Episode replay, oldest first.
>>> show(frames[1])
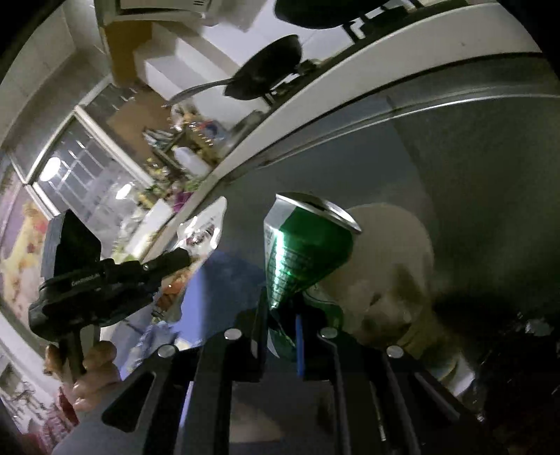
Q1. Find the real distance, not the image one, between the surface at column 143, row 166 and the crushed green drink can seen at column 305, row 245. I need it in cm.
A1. 150.2

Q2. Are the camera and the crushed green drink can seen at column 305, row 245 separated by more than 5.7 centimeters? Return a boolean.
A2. True

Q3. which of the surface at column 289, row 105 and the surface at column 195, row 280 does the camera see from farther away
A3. surface at column 195, row 280

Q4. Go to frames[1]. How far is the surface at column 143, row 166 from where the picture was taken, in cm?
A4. 116.3

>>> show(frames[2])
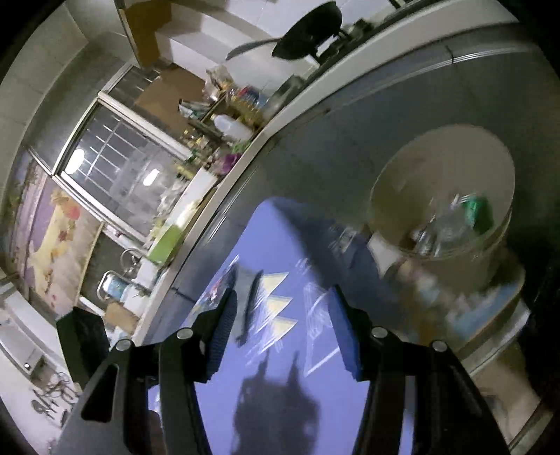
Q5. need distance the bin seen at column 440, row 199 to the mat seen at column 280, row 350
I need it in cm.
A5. 34.3

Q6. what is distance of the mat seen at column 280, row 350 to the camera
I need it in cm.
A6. 22.3

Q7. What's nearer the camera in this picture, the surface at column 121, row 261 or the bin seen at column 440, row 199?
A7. bin seen at column 440, row 199

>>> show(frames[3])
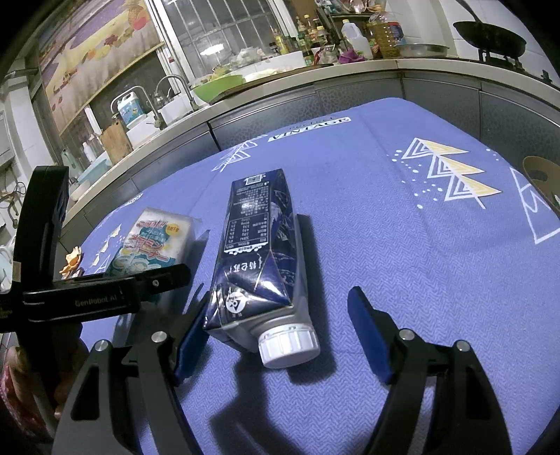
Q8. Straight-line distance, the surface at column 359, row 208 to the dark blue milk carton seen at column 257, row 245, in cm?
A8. 10.3

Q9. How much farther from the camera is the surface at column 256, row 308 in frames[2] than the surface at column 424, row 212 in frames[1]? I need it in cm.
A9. 11.8

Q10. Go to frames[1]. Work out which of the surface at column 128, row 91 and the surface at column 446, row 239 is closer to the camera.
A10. surface at column 446, row 239

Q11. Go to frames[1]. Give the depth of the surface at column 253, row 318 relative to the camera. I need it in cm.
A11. 8.8

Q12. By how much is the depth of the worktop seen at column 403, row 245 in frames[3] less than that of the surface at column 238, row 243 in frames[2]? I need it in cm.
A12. 43.8

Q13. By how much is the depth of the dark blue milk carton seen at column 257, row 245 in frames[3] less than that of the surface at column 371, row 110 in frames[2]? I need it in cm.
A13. 26.4

